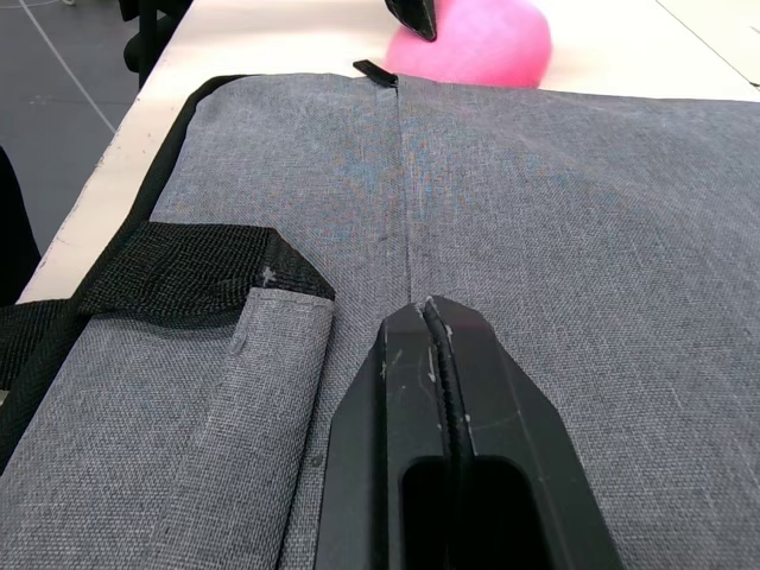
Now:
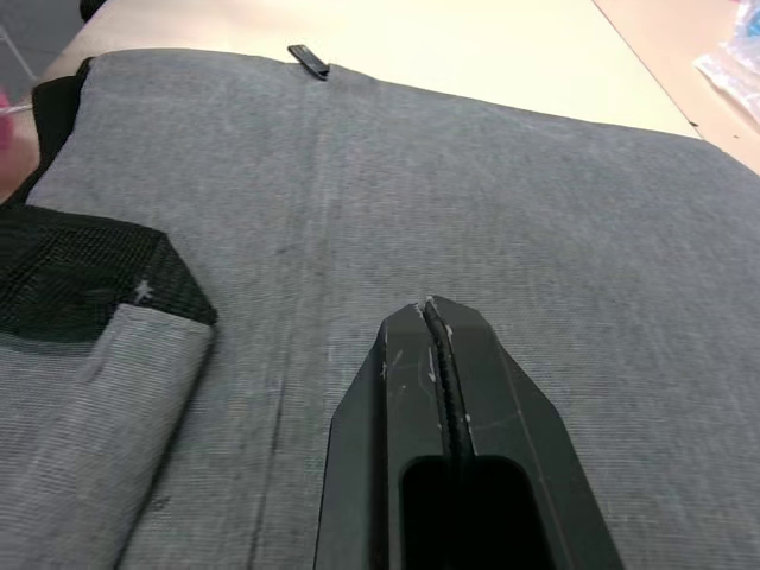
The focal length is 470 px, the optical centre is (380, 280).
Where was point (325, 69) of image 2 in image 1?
[393, 77]
